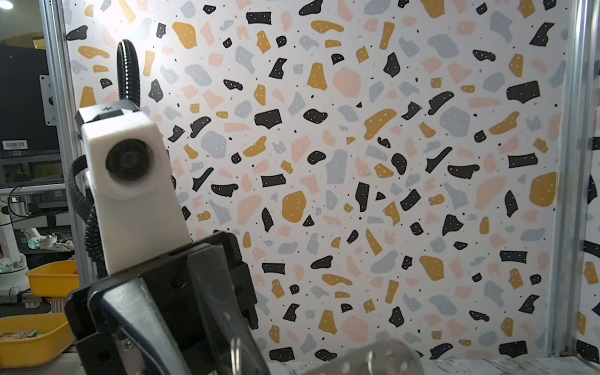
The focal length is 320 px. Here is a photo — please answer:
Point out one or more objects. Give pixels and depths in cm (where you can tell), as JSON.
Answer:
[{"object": "small wire ring", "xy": [236, 361]}, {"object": "barcode sticker", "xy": [14, 143], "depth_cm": 68.1}]

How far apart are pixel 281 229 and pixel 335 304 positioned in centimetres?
20.0

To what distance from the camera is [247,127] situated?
2.283 ft

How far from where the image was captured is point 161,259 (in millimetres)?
164

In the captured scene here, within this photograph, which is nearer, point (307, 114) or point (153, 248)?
point (153, 248)

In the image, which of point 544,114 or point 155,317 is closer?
point 155,317

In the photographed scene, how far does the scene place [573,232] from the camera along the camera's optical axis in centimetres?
73.3

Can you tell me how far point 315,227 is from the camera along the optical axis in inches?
28.21

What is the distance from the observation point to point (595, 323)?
70.5 centimetres

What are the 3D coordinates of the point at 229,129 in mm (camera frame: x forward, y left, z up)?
(692, 159, 117)

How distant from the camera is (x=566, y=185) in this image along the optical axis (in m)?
0.734

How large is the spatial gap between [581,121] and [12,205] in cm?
125.7

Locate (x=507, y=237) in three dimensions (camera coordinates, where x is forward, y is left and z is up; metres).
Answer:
(0.749, -0.421, -0.104)

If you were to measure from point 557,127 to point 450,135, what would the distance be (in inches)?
7.63

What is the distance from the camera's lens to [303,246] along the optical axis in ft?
2.344

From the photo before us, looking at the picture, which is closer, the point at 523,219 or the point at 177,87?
the point at 177,87

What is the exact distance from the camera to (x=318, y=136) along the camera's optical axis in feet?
2.340

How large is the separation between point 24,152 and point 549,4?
1171mm
